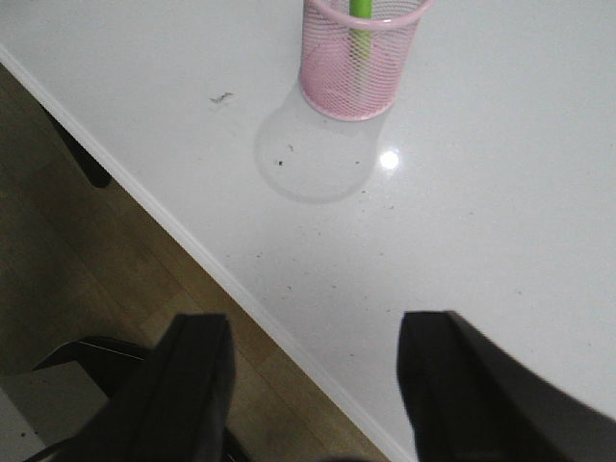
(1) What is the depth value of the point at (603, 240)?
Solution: 0.340 m
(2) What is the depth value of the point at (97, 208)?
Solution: 1.193 m
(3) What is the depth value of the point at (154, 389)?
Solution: 0.084 m
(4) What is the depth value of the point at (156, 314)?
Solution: 1.092 m
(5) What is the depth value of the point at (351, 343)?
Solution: 0.304 m
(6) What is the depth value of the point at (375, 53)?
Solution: 0.305 m
